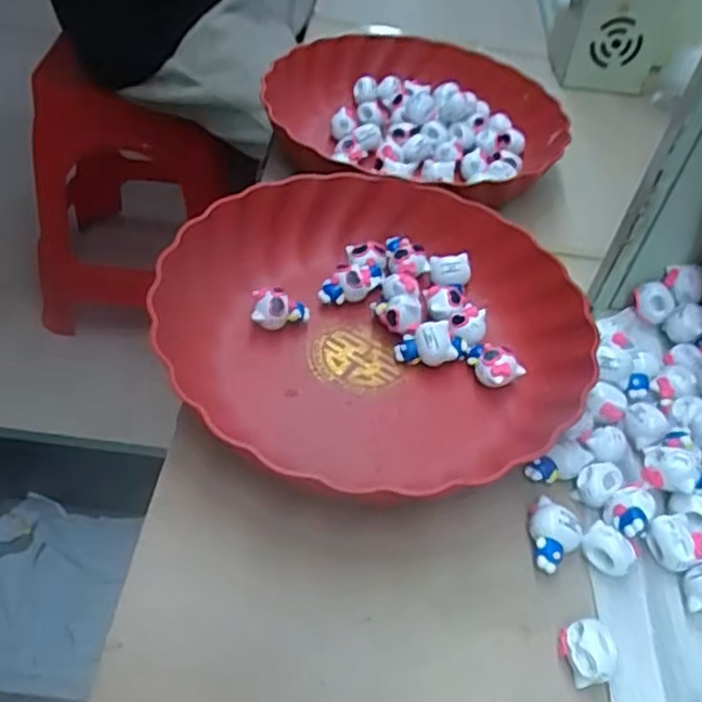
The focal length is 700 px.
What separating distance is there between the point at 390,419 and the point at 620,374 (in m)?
0.13

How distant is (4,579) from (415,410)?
35.57 inches

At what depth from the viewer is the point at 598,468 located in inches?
14.53

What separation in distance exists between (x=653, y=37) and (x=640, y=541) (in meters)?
0.55

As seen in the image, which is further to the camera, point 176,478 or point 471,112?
point 471,112

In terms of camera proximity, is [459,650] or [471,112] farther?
[471,112]

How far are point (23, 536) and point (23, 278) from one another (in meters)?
0.66

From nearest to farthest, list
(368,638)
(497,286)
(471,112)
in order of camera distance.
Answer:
(368,638), (497,286), (471,112)

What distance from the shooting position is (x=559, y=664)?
31.4cm

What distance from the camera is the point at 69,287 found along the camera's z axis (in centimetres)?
139.3

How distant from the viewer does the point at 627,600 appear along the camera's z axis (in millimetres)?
339

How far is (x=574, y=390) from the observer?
381 millimetres

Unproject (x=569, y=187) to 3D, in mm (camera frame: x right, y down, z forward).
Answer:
(250, -187, 807)

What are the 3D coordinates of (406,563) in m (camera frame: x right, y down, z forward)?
(0.027, 0.102, 0.339)

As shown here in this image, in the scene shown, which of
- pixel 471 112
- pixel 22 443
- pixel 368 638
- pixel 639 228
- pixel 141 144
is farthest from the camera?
pixel 141 144

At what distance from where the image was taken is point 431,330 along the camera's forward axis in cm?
42.0

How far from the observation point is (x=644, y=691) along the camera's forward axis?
310mm

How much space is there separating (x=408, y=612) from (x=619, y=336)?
0.21 meters

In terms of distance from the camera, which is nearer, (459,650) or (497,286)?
(459,650)

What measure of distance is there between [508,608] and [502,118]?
0.43m

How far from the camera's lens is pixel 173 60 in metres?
1.02

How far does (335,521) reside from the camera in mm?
346

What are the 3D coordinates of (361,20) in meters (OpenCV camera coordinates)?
(0.013, -0.420, 0.894)
